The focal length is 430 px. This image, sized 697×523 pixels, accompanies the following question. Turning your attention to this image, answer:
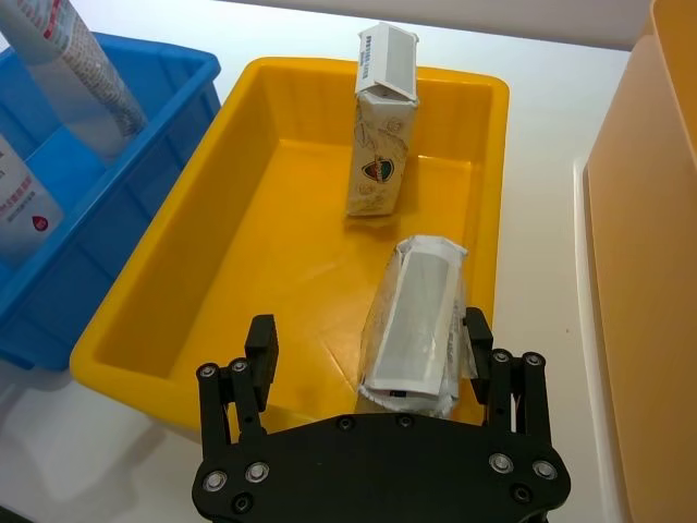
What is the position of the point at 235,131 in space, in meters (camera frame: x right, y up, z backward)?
(-0.076, 0.086, -0.282)

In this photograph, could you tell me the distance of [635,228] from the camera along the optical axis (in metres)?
0.21

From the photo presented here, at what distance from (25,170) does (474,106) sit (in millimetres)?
280

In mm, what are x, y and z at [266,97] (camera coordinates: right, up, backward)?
(-62, 120, -313)

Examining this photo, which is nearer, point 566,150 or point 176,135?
point 176,135

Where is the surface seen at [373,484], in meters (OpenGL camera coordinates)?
(0.005, -0.054, -0.102)

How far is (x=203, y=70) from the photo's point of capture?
0.985 ft

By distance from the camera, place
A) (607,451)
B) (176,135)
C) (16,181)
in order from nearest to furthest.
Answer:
(607,451) < (16,181) < (176,135)

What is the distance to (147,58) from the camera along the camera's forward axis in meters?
0.32

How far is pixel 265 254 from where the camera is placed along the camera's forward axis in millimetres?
291

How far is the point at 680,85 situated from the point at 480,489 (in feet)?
1.00

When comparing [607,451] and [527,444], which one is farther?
[607,451]

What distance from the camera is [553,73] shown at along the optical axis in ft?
1.26

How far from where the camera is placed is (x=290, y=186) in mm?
323

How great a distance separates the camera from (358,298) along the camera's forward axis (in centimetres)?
27.1

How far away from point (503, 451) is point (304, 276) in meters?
0.19

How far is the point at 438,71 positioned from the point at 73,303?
268 mm

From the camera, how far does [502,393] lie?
14.1cm

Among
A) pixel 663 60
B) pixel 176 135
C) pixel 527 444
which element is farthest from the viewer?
pixel 176 135

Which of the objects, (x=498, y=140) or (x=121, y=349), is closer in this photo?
(x=121, y=349)

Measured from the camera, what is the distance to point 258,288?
277mm

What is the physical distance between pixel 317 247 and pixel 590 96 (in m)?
0.28

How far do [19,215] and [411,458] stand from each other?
262mm
